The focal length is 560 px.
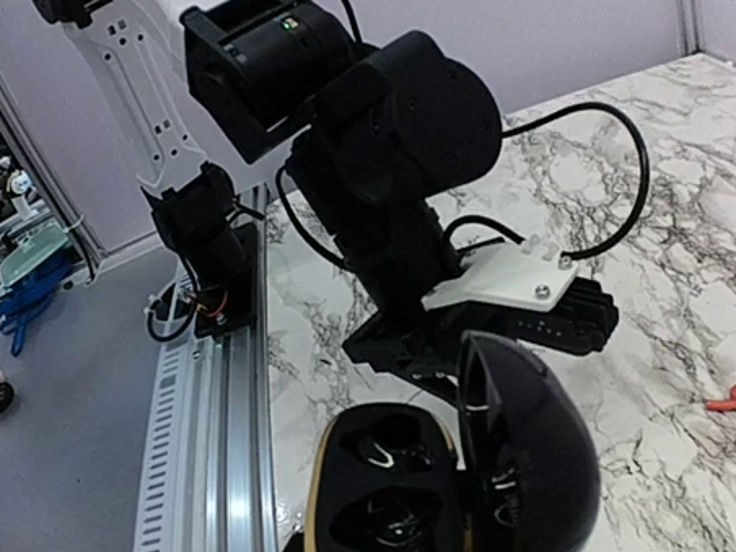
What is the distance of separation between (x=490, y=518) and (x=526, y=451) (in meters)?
0.012

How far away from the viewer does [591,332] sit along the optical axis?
241 mm

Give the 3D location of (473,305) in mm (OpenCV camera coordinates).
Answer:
(53, 15, 281)

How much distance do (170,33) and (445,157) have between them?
174mm

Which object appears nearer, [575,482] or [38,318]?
[575,482]

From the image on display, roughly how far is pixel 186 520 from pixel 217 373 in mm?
158

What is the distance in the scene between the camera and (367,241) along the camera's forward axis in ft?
0.965

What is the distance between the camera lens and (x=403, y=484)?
80mm

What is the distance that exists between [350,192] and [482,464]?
0.633 feet

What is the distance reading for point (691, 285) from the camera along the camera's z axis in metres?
0.400

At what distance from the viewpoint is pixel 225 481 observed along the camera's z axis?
1.350ft

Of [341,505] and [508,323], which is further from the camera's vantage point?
[508,323]

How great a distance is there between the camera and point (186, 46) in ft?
0.898

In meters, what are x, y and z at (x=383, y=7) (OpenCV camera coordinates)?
(0.019, -0.360, 0.696)

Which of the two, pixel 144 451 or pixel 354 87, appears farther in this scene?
pixel 144 451

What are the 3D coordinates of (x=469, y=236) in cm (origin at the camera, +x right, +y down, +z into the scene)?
(10.1, -3.9, 55.0)

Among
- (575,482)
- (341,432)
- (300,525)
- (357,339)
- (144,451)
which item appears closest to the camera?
(575,482)

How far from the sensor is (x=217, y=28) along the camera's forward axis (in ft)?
0.870

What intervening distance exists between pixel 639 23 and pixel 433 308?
737mm

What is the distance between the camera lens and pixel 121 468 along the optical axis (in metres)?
0.457

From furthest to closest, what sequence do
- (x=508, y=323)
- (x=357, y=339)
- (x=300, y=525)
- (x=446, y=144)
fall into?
(x=300, y=525) > (x=357, y=339) > (x=508, y=323) > (x=446, y=144)

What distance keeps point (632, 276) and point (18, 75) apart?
0.790 metres

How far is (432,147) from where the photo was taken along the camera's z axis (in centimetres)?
22.3
